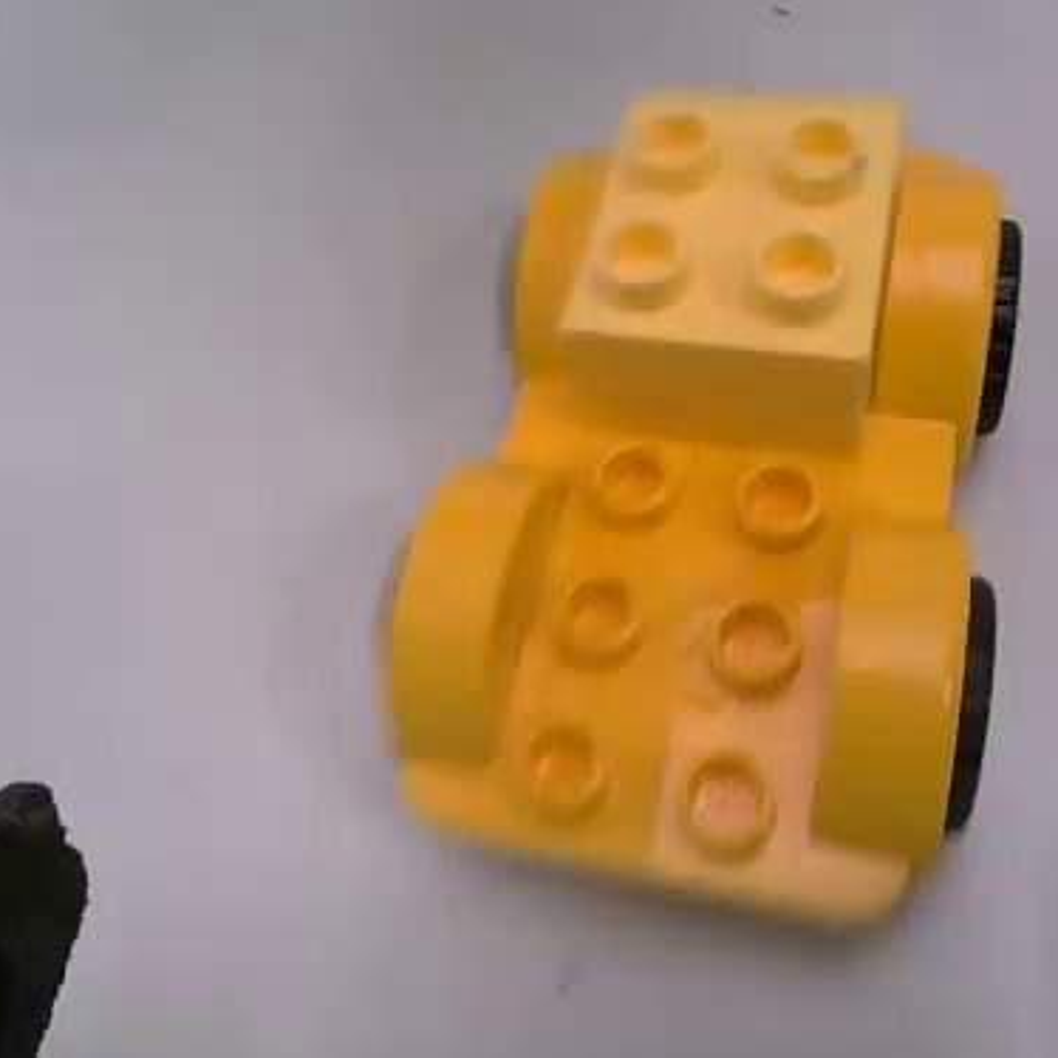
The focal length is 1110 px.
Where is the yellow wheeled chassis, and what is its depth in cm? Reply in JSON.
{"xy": [660, 584], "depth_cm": 11.8}
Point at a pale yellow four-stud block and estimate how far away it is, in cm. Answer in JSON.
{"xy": [722, 224], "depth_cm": 12.1}
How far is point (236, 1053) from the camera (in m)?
0.121
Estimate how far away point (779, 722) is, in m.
0.109
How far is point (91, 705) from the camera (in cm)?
14.6
